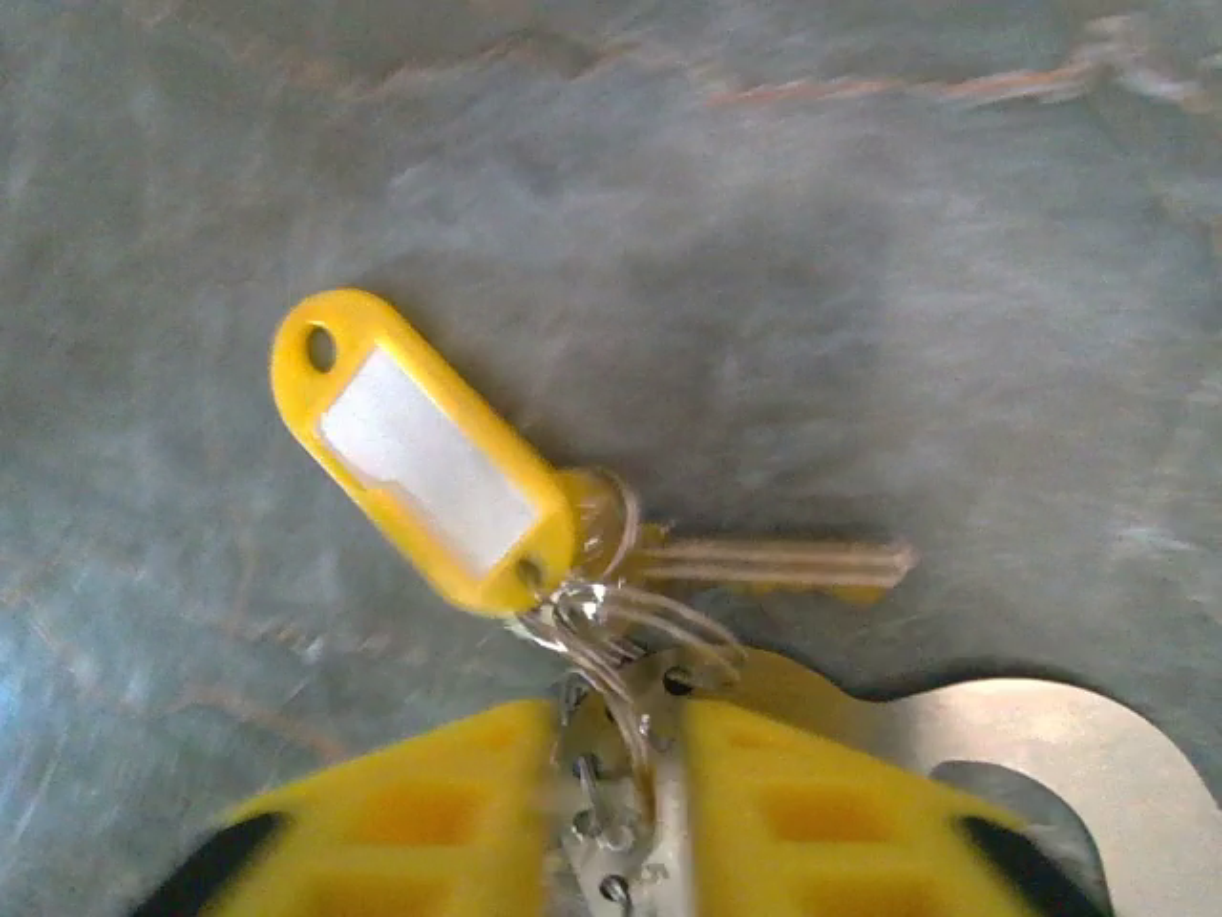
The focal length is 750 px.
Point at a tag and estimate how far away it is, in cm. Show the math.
Position in the image: (443, 476)
Opposite edges: (289, 316), (552, 590)
Size in the image = √((552 - 289)² + (590 - 316)²) = 380 px
Real size ≈ 4.9 cm
Distance from the camera = focal length · real size / size in the image = 750 · 4.9 / 380 = 9.7 cm
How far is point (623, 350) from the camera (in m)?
0.091
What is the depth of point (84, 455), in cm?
10.7
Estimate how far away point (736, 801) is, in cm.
6.7
